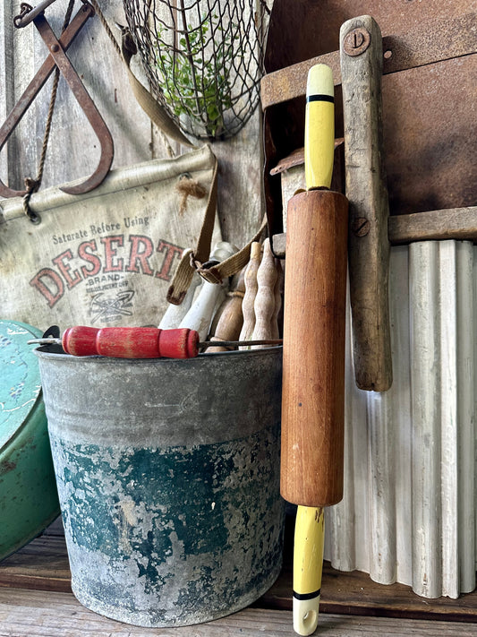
The object referred to as the yellow rolling pin handle seen at (319, 127) is roughly 101 mm long.
The yellow rolling pin handle seen at (319, 127) has a width of 24 mm.
Of the yellow rolling pin handle seen at (319, 127) and the turned wood spindle seen at (265, 296), the more remote from the camera is the turned wood spindle.
The actual distance between the turned wood spindle seen at (265, 296) and the galvanized metal bucket seen at (168, 482) is close to 222 mm.
The camera depth at the galvanized metal bucket seen at (168, 482) is 551 mm.
The estimated width of the galvanized metal bucket seen at (168, 482) is 221 mm.
